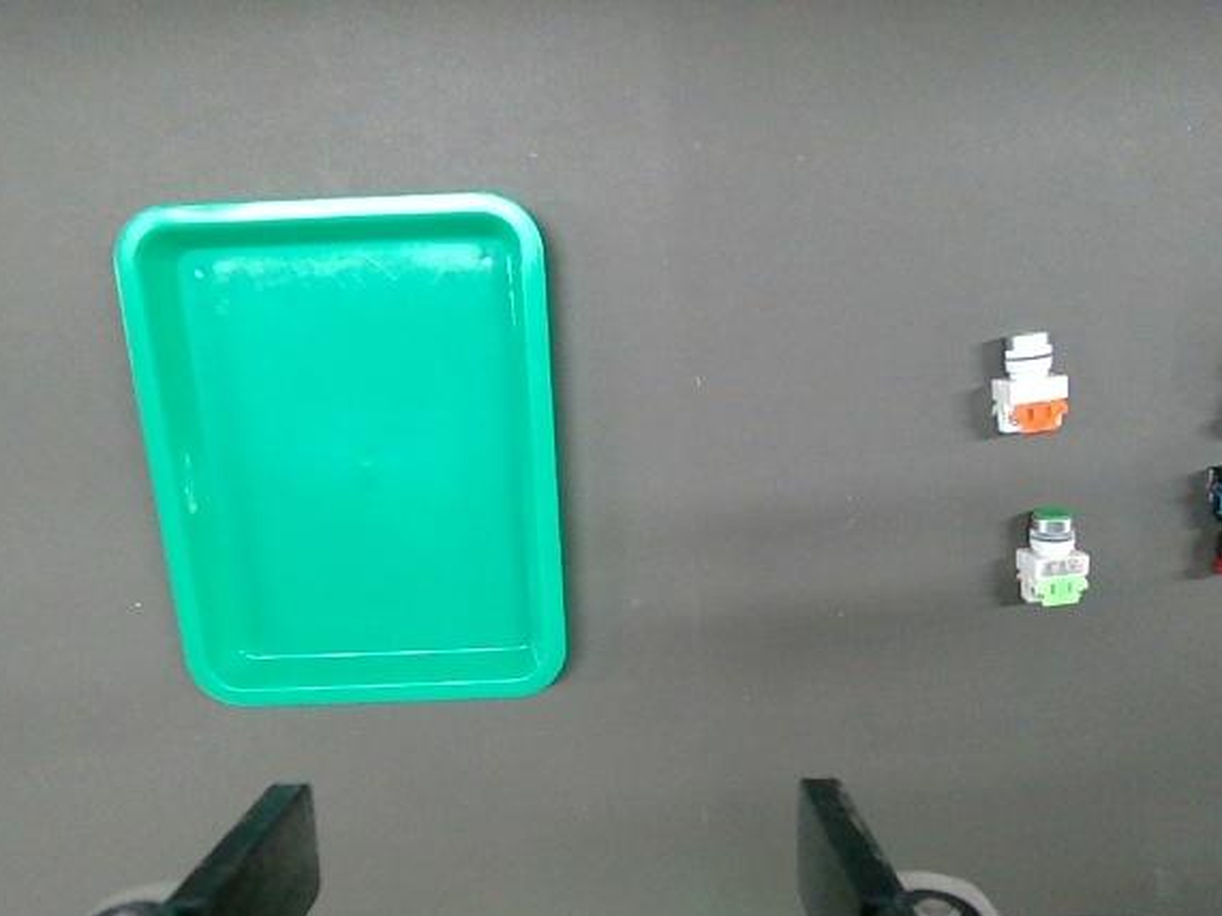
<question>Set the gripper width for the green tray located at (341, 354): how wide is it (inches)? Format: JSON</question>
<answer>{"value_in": 10.4}</answer>
